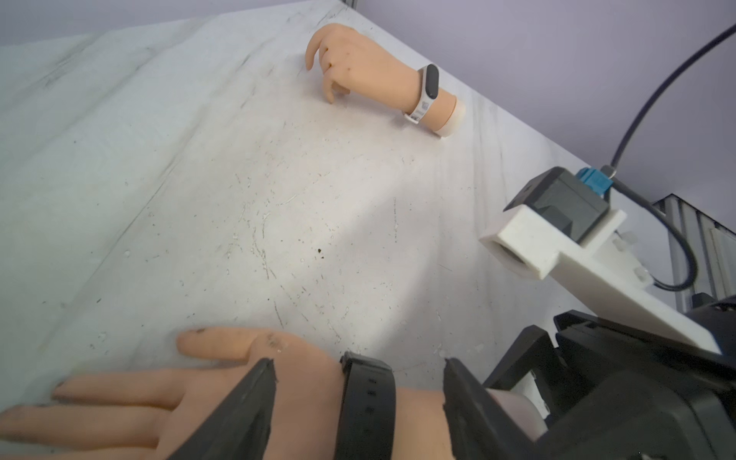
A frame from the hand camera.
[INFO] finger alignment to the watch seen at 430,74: Right 8.2 cm; up 10.1 cm.
